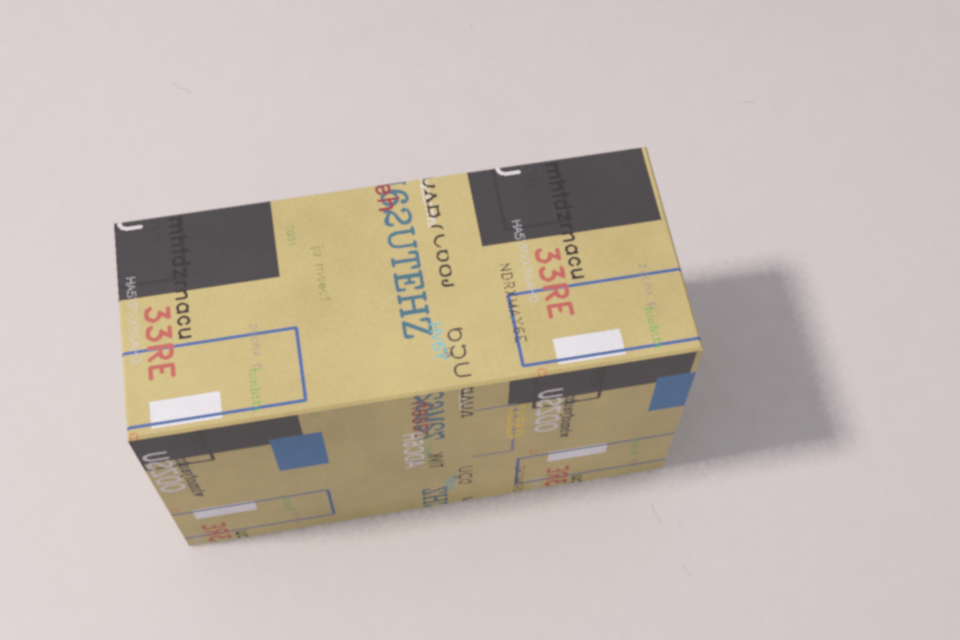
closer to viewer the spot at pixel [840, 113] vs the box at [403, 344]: The box at [403, 344].
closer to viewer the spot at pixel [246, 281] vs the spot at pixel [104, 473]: The spot at pixel [246, 281].
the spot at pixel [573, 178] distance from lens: 39 centimetres.
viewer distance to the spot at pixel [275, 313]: 37 centimetres.
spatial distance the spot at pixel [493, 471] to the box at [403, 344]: 7 centimetres.
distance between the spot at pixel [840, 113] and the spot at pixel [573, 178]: 17 centimetres.
